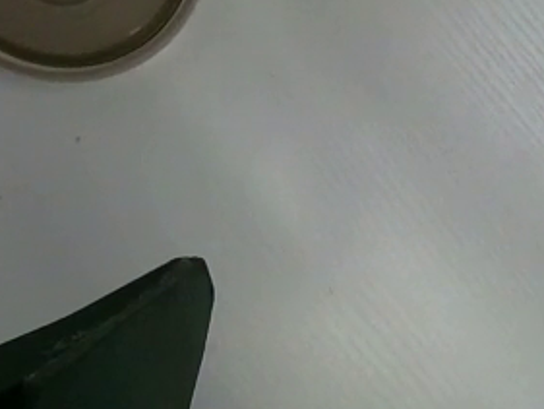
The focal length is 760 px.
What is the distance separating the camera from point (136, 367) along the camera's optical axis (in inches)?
4.76

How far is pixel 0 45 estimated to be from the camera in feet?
1.087

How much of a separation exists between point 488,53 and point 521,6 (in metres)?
0.029

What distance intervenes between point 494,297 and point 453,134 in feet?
0.265

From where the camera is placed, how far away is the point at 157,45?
33.3cm

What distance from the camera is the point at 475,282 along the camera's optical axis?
352 millimetres

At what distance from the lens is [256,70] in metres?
0.343

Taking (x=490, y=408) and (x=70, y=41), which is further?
(x=490, y=408)

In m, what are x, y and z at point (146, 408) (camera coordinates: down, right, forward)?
(0.032, -0.019, 0.125)

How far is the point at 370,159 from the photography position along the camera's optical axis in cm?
34.7

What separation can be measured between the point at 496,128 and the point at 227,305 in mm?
149

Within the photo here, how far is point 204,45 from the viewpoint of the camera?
34.2cm

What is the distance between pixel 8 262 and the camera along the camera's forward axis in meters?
0.342

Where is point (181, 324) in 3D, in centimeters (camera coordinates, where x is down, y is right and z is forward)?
(2.1, -1.5, 14.0)

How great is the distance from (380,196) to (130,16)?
0.438ft
